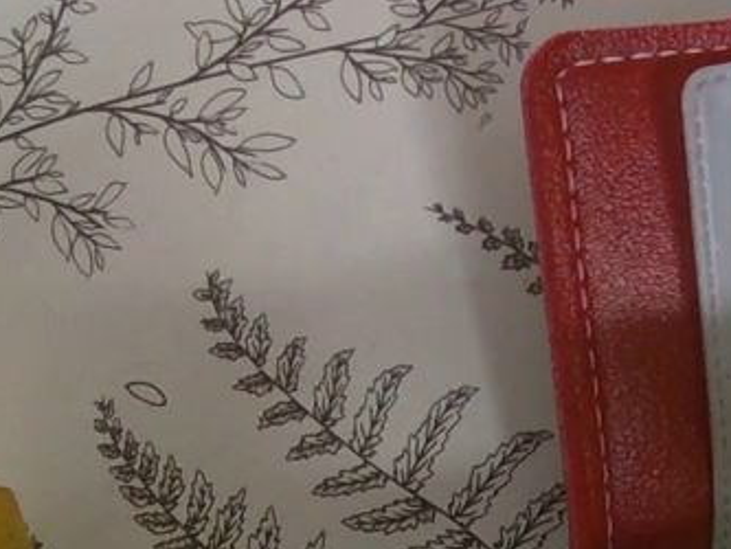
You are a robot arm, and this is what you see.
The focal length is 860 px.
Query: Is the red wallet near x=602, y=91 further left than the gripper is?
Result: no
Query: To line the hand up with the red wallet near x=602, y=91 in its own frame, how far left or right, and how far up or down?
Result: In the tool frame, pointing the fingers straight at the red wallet near x=602, y=91 calls for a shift of 1.7 cm right and 4.4 cm up.
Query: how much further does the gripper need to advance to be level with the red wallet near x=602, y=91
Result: The forward offset of the red wallet near x=602, y=91 from the gripper's fingertips along the gripper's axis is 1.5 cm.
